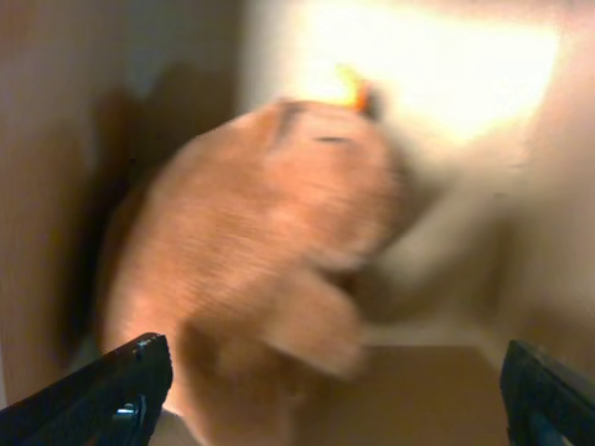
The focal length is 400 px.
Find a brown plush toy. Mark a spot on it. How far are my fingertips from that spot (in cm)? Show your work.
Where the fingertips would meet: at (330, 369), depth ~ 9.5 cm
Brown plush toy: at (262, 216), depth ~ 11.4 cm
Ahead = object depth - fingertip depth = 11.4 - 9.5 = 1.9 cm
Right of the fingertips ~ -1.9 cm
Down from the fingertips ~ -3.6 cm
Distance = sqrt(ahead**2 + right**2 + down**2) = sqrt(1.9**2 + (-1.9)**2 + (-3.6)**2) = 4.5 cm
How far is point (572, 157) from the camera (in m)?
0.165
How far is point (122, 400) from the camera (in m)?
0.077
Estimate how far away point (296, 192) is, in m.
0.116
